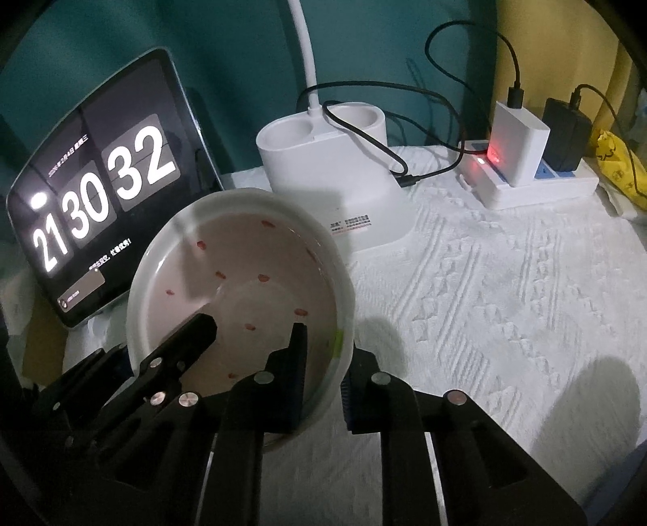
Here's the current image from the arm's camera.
Q: please estimate depth for the point at (468,182)
Give it in mm. A rough figure will do. Return JSON.
A: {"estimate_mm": 184}
Q: Taking depth into account, what's the distance between the point at (112,236) and the point at (468,182), in mm? A rough figure will do. Return JSON.
A: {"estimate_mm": 308}
Q: Work out how far the point at (269,274) is from the camera's viewpoint. Give it in mm. A rough figure will do. Return JSON.
A: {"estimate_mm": 149}
Q: Estimate the distance from the camera to the point at (281,363). Give it in mm. A rough figure will do. Return JSON.
A: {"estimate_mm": 88}
Q: What's the z-distance of the point at (112,236) from the camera, in mm? A rough figure will do. Return JSON.
A: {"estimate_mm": 151}
Q: Give the range difference of the point at (238,229) relative to the point at (298,400). Give it in mm. A rough figure will do. Return JSON.
A: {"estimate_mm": 63}
